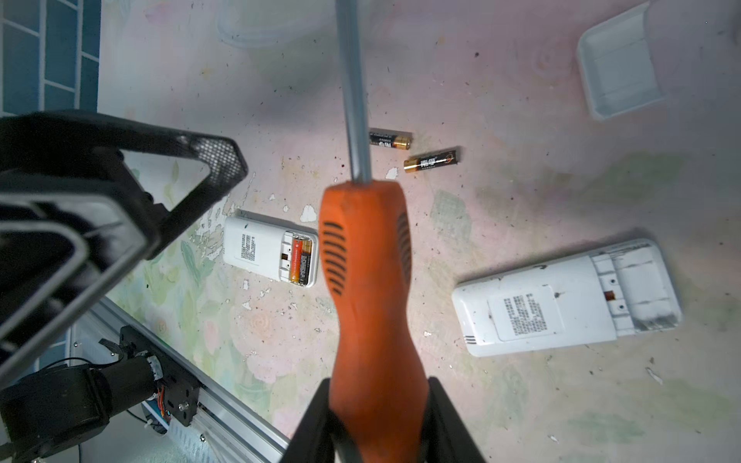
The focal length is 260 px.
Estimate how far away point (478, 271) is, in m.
0.212
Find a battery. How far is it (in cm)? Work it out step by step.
Position in the image: (441, 158)
Edges: (404, 165), (458, 154)
Size in the image = sqrt((458 - 404)^2 + (165 - 154)^2) = 55 px
Physical size ≈ 4.4 cm
Distance = focal length * physical size / size in the image = 260 * 4.4 / 55 = 20.8 cm
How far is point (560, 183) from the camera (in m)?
0.186
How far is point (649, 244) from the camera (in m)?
0.161
